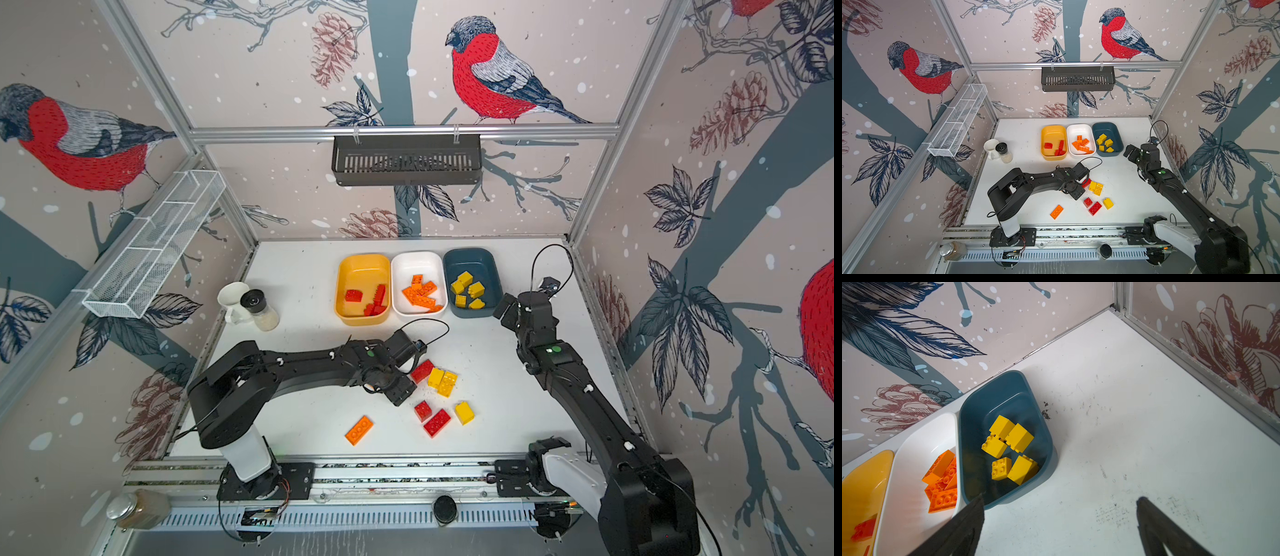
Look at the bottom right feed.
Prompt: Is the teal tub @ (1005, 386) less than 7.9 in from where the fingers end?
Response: No.

